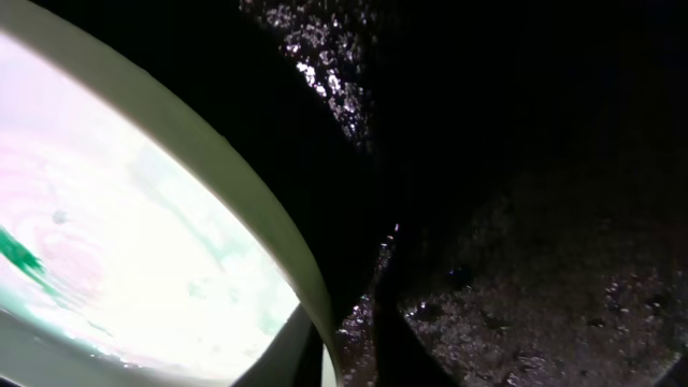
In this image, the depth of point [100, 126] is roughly three inches.
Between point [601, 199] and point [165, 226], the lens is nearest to point [601, 199].
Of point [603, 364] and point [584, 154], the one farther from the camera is point [603, 364].
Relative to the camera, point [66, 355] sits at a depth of six inches.
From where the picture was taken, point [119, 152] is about three inches away.
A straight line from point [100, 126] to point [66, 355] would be six inches long.
